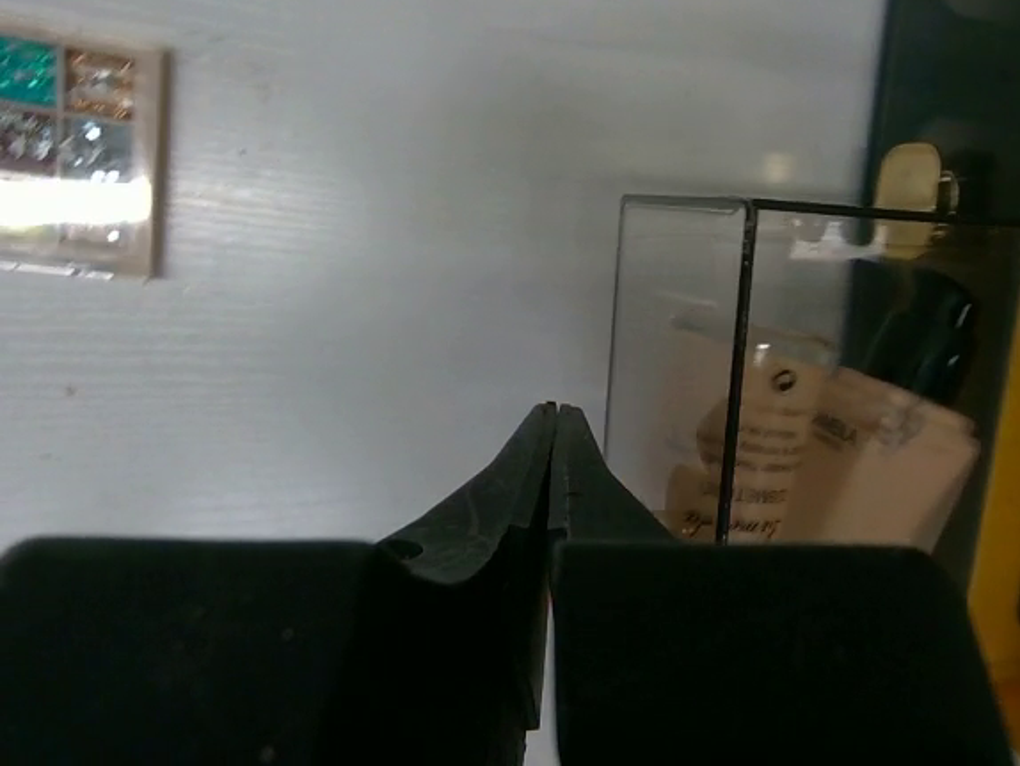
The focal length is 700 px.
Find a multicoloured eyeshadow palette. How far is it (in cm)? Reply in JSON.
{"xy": [80, 100], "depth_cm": 19.8}
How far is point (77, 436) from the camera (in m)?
0.22
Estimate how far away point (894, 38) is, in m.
0.26
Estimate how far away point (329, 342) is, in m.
0.23
